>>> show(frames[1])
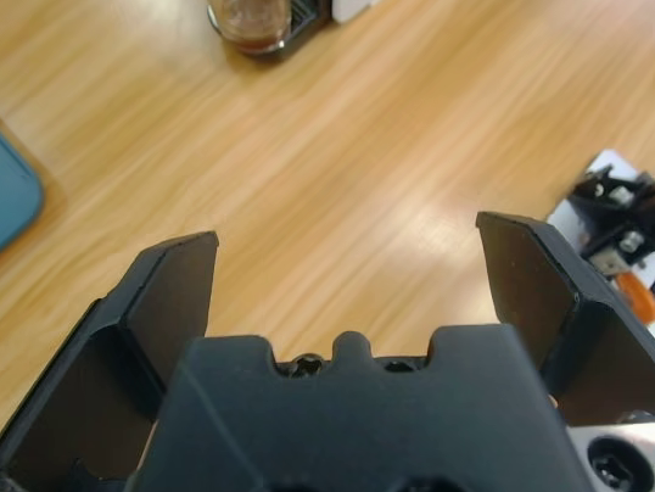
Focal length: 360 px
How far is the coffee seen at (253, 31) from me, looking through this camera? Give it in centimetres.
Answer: 31.2 cm
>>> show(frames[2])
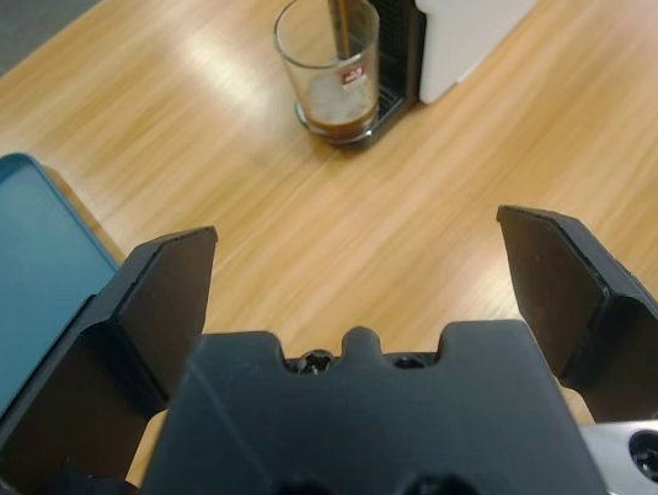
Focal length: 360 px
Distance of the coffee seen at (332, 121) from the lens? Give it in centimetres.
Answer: 29.2 cm
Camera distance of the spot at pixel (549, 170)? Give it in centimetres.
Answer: 30.0 cm
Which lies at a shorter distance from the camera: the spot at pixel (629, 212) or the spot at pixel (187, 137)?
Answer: The spot at pixel (629, 212)
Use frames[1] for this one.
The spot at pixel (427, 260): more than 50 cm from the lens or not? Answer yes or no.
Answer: No
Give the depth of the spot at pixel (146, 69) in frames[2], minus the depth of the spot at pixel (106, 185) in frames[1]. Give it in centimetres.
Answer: 8.7 cm
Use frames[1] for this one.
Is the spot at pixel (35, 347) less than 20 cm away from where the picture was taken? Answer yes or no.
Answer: No
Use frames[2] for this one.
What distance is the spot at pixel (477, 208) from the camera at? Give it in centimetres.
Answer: 29.8 cm
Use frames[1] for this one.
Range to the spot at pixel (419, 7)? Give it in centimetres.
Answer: 37.2 cm
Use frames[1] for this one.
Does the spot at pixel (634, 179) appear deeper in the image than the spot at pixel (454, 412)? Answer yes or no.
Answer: Yes
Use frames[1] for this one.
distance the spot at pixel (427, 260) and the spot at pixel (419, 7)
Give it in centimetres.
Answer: 26.1 cm
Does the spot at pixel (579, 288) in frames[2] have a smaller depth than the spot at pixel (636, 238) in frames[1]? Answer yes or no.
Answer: Yes
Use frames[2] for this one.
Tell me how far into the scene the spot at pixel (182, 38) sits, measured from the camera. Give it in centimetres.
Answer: 42.0 cm
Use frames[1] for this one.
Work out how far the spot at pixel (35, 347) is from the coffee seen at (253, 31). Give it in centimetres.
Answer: 31.1 cm
